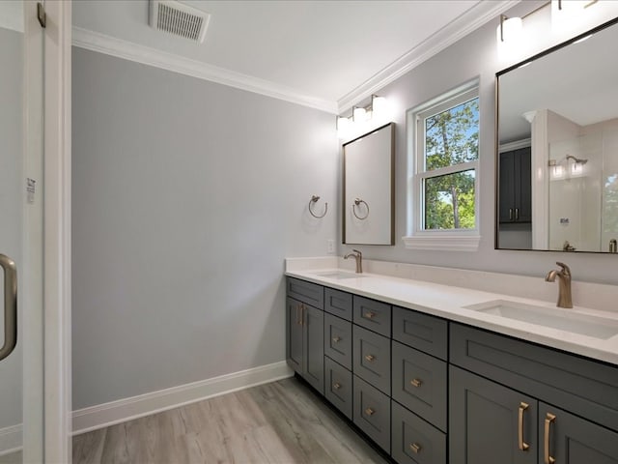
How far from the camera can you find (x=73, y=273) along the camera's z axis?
1.91 metres

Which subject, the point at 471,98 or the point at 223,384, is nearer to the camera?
the point at 471,98

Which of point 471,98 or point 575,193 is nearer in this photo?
point 575,193

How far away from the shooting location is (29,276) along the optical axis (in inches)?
41.9

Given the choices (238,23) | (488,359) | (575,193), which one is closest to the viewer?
(488,359)

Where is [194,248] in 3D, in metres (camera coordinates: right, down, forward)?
(-0.87, 0.13, 2.28)

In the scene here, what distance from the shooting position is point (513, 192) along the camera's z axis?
1585 mm

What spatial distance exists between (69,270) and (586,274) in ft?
7.94

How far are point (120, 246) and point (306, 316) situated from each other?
4.61ft

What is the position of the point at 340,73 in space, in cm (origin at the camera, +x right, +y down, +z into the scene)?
(25, -126, 239)

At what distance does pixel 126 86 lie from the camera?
6.75ft

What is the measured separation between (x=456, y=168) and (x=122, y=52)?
2.36 meters

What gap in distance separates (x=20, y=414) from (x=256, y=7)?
2.16 meters

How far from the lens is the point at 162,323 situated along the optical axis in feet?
7.13

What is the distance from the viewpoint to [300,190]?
2729 mm

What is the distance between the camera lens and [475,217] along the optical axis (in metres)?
1.83

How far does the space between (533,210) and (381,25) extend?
1.39 meters

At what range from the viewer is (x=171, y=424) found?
1.98 m

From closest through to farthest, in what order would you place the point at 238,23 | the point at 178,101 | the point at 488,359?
1. the point at 488,359
2. the point at 238,23
3. the point at 178,101

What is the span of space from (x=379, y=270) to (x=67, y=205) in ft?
6.74

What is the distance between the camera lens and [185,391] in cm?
223

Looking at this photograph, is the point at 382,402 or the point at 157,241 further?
the point at 157,241

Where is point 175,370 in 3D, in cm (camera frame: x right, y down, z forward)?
(-98, 102, 221)
